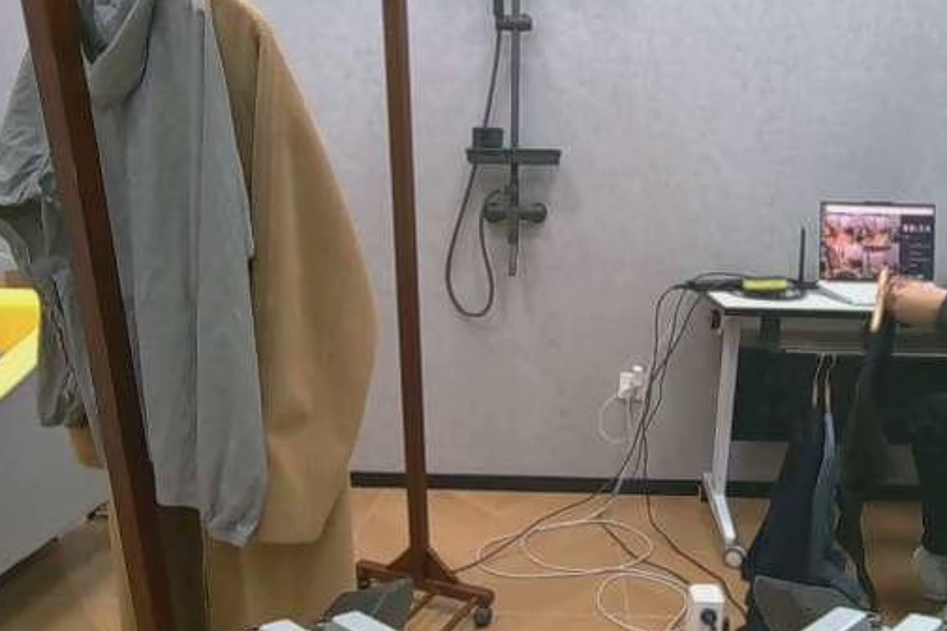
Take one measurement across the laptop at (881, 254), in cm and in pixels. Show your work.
Actual size ≈ 33.6 cm
Endpoints: (820, 254), (932, 254)
Size in the image = 932 - 820 = 112 px
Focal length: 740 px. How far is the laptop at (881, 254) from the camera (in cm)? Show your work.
Depth = focal length * actual size / size in the image = 740 * 33.6 / 112 = 222.0 cm
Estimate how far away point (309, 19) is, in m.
2.171
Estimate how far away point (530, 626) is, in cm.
182.9
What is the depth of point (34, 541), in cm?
171.5
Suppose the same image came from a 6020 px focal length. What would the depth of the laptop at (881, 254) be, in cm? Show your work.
Depth = focal length * actual size / size in the image = 6020 * 33.6 / 112 = 1806.0 cm
